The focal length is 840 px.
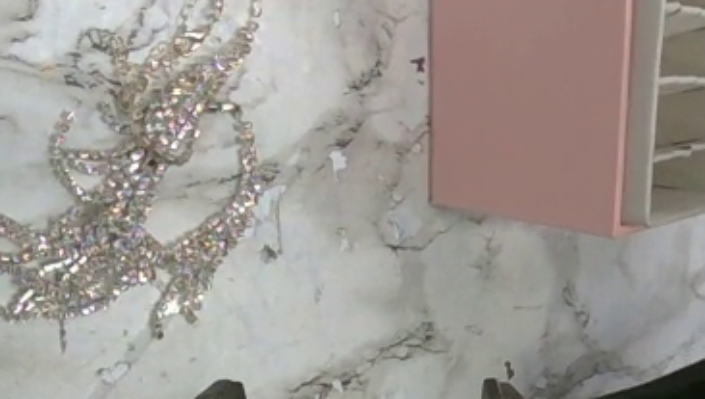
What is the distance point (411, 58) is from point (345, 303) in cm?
8.5

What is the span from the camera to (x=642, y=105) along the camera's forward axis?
0.763 feet

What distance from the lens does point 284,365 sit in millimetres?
269

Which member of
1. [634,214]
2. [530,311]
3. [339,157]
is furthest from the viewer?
[530,311]

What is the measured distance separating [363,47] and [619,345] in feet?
0.714

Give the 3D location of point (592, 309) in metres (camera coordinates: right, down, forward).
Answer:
(0.112, 0.051, 0.381)

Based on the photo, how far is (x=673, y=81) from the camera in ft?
0.823

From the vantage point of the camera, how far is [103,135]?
0.222 metres

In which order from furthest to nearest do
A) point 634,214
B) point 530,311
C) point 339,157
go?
point 530,311
point 339,157
point 634,214

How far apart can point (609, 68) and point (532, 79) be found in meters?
0.028

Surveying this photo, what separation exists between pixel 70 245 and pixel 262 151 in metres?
0.063

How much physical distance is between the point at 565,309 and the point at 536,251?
0.127 ft

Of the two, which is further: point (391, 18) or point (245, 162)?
point (391, 18)

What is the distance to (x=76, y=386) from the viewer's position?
8.83 inches

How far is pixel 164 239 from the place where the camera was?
237mm

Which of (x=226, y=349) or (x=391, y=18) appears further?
(x=391, y=18)

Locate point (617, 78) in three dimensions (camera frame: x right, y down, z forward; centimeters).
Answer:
(7.4, -3.4, 23.4)

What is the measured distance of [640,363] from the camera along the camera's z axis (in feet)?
1.369

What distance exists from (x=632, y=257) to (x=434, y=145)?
156 mm

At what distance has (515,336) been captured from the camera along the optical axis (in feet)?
1.134

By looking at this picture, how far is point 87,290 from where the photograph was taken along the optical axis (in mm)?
223

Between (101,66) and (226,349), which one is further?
(226,349)

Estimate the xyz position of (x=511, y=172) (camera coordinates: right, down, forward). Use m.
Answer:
(0.052, -0.008, 0.270)
